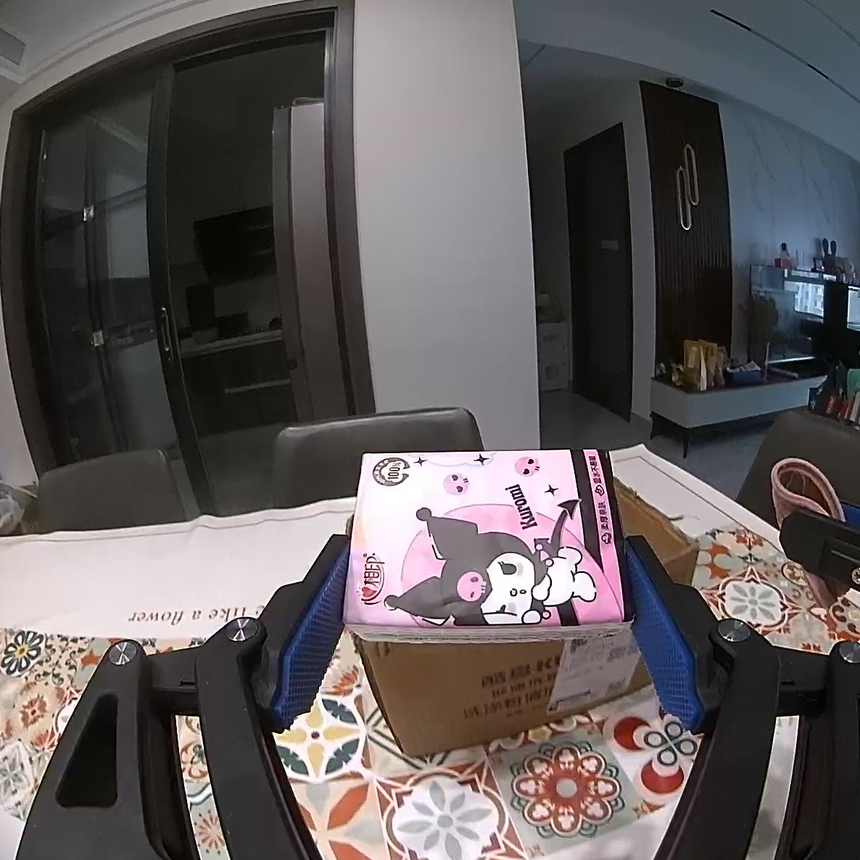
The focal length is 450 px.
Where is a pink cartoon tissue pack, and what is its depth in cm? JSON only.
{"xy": [465, 544], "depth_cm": 10.8}
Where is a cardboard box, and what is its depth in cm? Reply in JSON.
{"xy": [441, 697], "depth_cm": 25.2}
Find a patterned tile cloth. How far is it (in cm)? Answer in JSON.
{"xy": [537, 783], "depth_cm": 25.2}
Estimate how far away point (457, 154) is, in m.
1.30
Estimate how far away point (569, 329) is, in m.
3.72
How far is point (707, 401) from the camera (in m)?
2.32
